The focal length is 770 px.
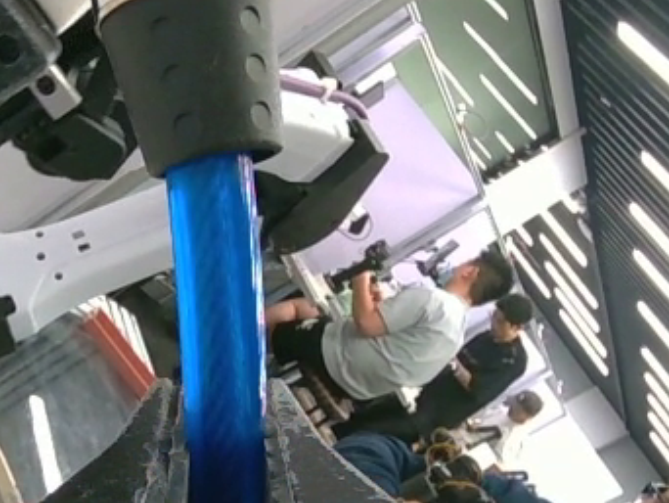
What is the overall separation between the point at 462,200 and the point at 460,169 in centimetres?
19.8

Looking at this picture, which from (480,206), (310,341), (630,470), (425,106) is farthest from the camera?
(630,470)

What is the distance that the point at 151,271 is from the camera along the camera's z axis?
1.733ft

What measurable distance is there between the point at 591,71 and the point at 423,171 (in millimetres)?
1076

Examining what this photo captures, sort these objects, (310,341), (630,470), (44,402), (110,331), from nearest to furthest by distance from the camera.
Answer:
(44,402) < (110,331) < (310,341) < (630,470)

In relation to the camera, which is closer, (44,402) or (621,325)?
(44,402)

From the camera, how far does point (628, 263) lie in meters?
4.662

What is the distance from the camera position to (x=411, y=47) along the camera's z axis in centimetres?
347.0

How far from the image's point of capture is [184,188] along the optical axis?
10.2 centimetres

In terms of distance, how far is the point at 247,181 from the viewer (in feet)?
0.343

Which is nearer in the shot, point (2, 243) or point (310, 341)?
point (2, 243)

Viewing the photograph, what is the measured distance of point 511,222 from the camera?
447.8 centimetres

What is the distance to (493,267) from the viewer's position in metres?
3.029

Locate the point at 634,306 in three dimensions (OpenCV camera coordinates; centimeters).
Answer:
(174.8, 32.9, 476.2)

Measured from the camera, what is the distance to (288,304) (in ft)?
10.884

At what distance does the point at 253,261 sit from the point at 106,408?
84.9 centimetres

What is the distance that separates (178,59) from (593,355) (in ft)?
16.185

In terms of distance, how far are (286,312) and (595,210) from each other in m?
2.221

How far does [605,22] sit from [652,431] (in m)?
2.455

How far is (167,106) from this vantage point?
0.099 metres

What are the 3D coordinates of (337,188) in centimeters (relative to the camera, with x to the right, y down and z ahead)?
(0.1, -4.2, 52.6)

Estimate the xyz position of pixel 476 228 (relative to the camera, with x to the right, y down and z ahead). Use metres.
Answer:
(0.721, -0.117, 4.125)

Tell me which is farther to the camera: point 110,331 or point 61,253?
point 110,331
